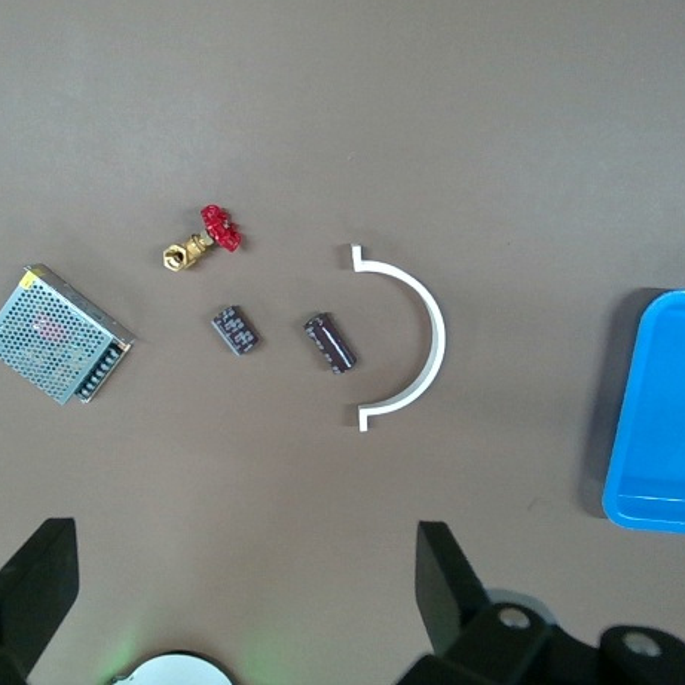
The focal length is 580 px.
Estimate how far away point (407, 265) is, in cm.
60.1
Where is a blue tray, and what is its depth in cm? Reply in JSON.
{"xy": [682, 458], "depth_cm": 63.6}
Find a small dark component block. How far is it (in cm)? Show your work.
Position in the image: (323, 332)
Edge pixels: (313, 316), (347, 371)
Apparent span = sqrt((347 - 313)^2 + (371 - 316)^2) = 65 px
Physical span ≈ 6.7 cm
Distance = focal length * physical span / apparent span = 580 * 6.7 / 65 = 59.8 cm
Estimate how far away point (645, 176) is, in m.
0.572
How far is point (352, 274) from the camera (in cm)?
60.5
